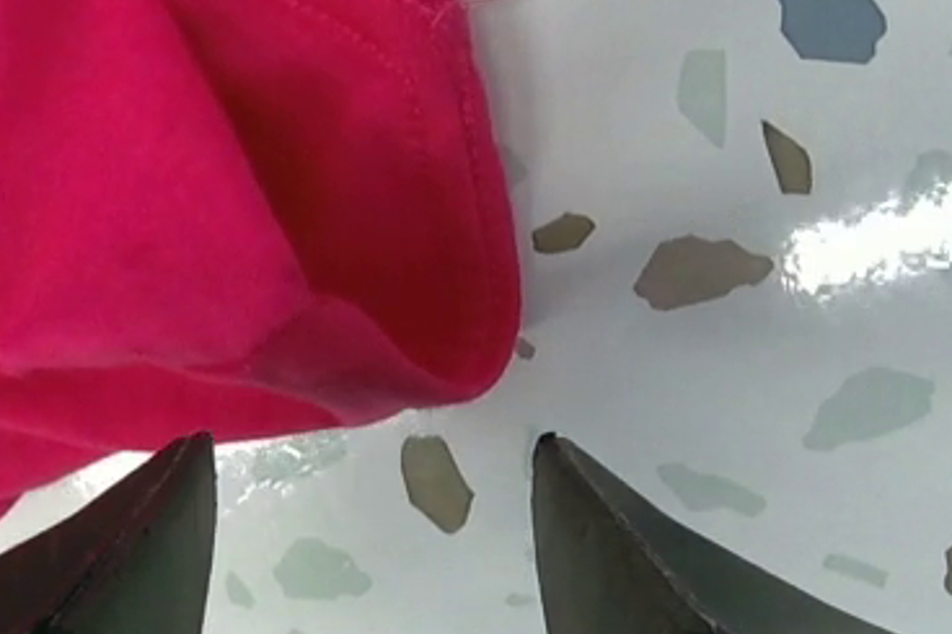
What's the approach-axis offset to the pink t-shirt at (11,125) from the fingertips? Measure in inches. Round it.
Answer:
Looking down the gripper's axis, the fingertips are behind the pink t-shirt at (11,125) by 2 inches.
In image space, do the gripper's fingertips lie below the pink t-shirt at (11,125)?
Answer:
Yes.
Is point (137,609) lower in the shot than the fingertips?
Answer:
Yes.
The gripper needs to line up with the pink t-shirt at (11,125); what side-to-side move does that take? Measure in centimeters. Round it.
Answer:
The left/right displacement of the pink t-shirt at (11,125) relative to the tool tip is 6 centimeters left.
